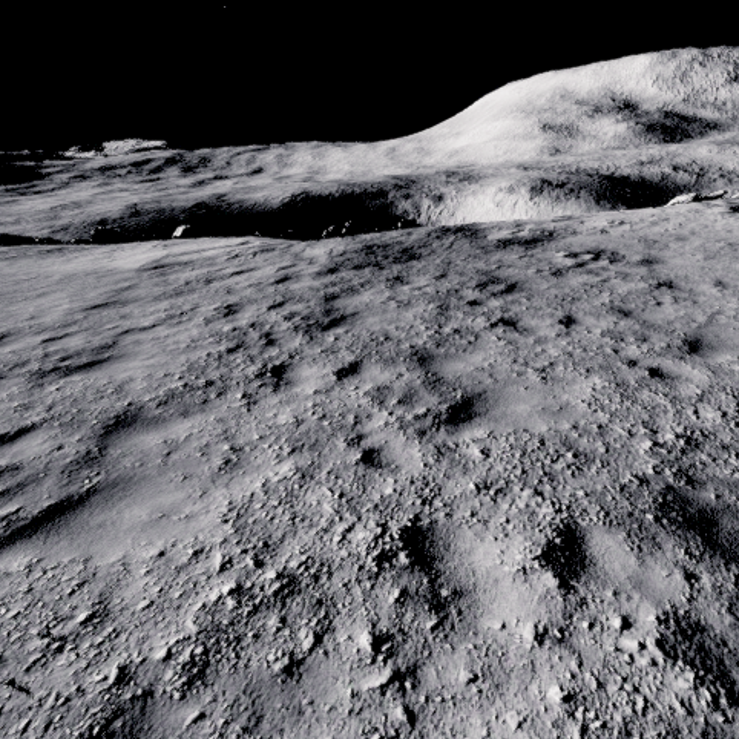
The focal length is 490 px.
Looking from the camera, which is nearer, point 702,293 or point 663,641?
point 663,641

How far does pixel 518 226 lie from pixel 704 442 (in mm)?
15808

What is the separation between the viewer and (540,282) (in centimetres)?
1095

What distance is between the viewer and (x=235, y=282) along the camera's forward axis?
12.8 m

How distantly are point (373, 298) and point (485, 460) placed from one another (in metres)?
6.46

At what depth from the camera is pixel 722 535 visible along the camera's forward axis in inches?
143

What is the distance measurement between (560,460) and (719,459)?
1.48 metres

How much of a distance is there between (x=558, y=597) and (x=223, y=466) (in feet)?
10.6

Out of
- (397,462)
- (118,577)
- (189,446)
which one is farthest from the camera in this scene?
(189,446)

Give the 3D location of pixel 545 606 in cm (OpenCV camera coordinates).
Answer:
(109, 147, 308)

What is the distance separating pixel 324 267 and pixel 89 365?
24.6 feet

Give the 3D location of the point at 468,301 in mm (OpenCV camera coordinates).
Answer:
(2013, -1404, 9962)

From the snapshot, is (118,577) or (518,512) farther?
(518,512)

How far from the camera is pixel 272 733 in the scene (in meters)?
2.47

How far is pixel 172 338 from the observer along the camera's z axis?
892cm

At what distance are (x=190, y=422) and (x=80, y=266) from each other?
13680 millimetres

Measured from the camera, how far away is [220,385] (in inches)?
269

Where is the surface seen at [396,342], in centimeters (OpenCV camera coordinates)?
(44, -45, 800)

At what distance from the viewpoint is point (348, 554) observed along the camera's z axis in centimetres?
364

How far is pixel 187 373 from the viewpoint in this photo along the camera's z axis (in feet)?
24.0

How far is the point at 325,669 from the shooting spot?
2786 mm

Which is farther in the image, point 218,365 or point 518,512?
point 218,365

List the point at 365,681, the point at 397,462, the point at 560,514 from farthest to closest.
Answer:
the point at 397,462 > the point at 560,514 > the point at 365,681
